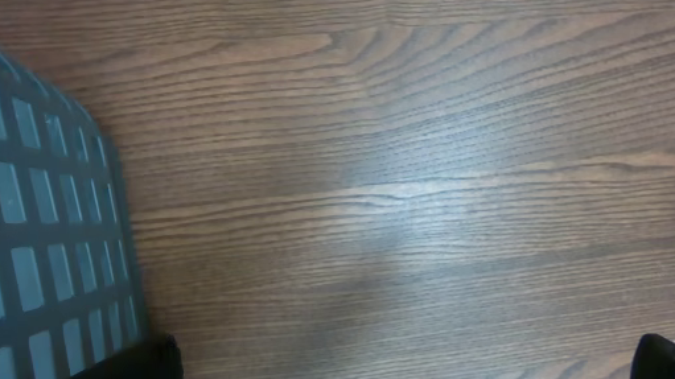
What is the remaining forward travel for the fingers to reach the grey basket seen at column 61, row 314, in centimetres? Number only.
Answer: 8.3
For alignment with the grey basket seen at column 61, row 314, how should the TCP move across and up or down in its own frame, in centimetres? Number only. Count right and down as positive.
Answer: -15.6, 6.0
